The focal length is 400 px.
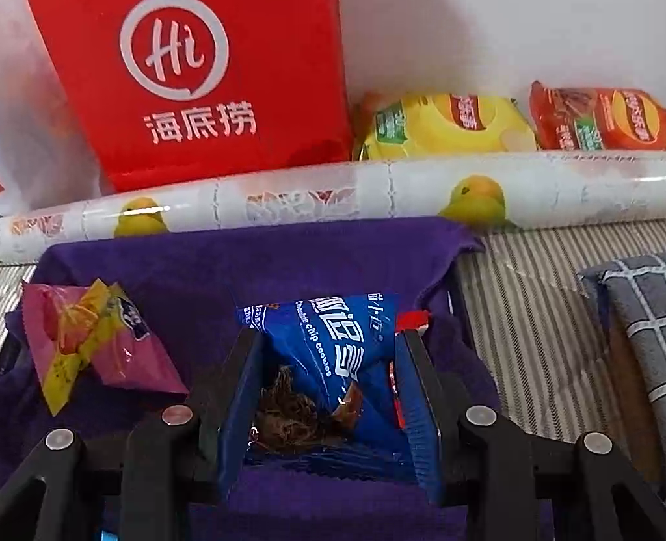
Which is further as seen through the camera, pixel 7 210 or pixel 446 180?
pixel 7 210

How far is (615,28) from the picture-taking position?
0.953 ft

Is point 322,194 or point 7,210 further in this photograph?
point 7,210

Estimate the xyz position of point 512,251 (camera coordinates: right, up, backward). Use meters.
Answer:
(0.138, 0.013, -0.286)

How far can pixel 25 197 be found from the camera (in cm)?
29.8

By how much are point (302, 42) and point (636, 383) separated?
0.996 feet

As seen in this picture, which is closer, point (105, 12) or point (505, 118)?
point (105, 12)

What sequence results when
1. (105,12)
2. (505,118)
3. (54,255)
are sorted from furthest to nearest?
(505,118)
(54,255)
(105,12)

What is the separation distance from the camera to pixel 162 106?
0.269 meters

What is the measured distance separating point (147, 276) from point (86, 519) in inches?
10.07

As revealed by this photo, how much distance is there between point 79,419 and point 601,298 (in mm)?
361

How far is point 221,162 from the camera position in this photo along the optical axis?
0.309 m

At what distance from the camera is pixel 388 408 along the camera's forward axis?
0.114m

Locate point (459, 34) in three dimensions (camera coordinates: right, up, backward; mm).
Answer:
(124, 225, -324)

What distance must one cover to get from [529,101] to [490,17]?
0.336ft

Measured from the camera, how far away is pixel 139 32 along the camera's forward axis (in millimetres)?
218

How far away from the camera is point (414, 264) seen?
247mm

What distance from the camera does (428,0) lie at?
0.301m

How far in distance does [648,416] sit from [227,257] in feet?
0.973

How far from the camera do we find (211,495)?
6.6cm

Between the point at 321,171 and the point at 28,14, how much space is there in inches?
13.55

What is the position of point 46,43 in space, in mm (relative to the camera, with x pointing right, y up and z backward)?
(-225, 171, -214)

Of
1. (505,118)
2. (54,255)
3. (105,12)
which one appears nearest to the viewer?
(105,12)
